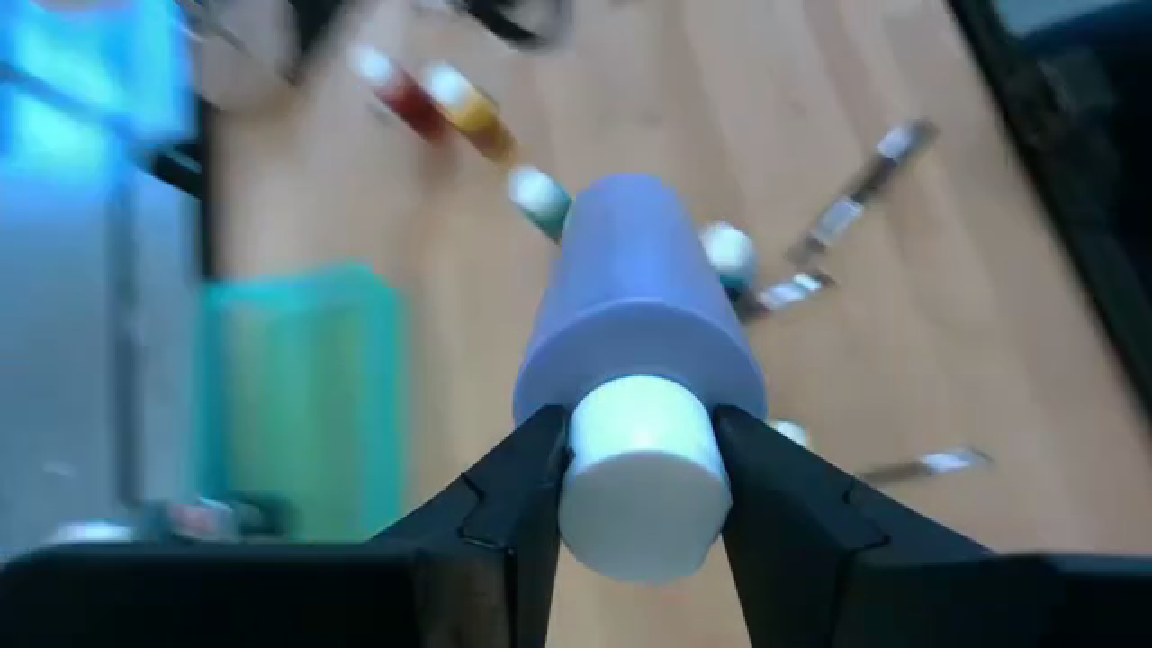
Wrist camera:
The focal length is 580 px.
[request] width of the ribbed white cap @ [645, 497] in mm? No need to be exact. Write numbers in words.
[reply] twenty-four millimetres
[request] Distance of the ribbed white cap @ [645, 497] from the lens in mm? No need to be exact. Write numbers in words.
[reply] eighty-eight millimetres
